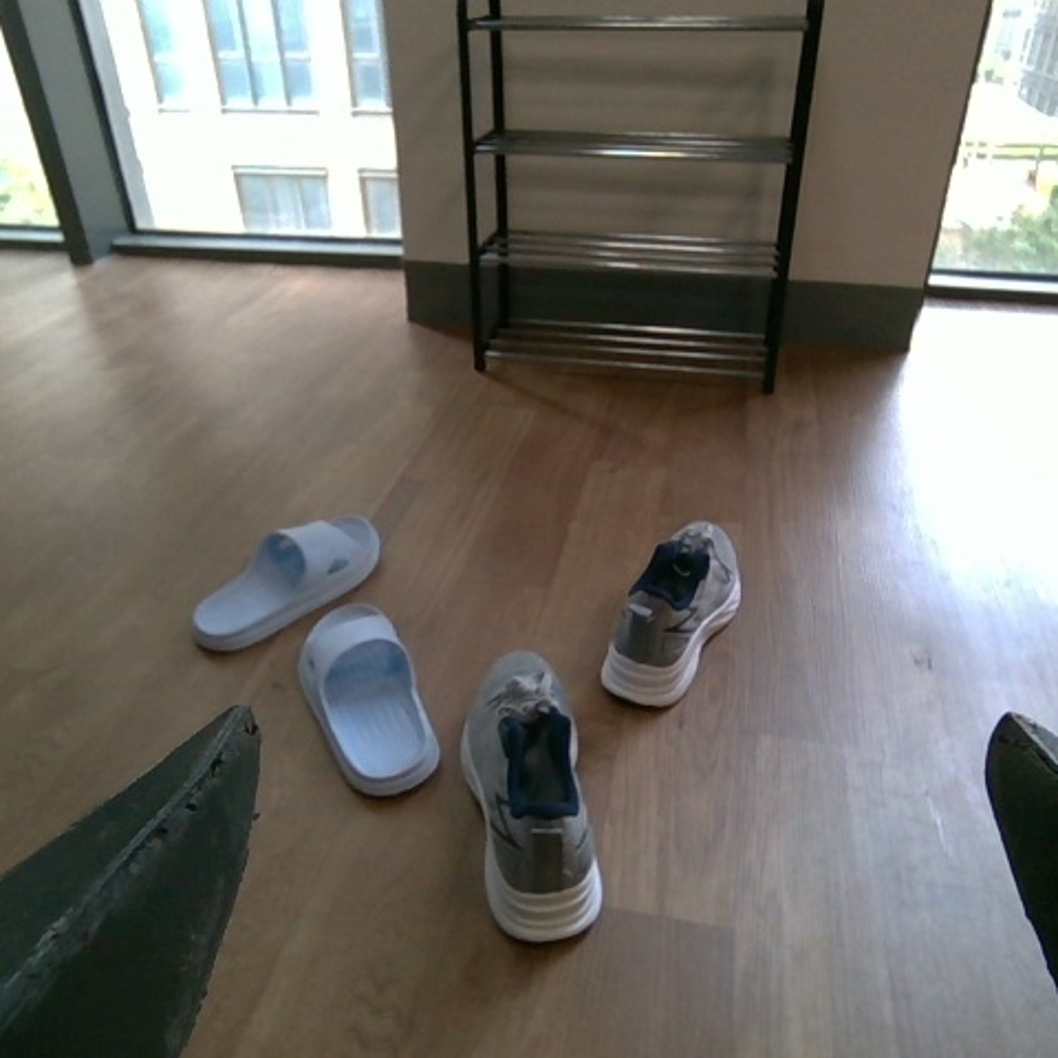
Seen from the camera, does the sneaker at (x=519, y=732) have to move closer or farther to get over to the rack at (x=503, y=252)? farther
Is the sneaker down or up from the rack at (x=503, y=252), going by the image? down
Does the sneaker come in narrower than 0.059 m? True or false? false
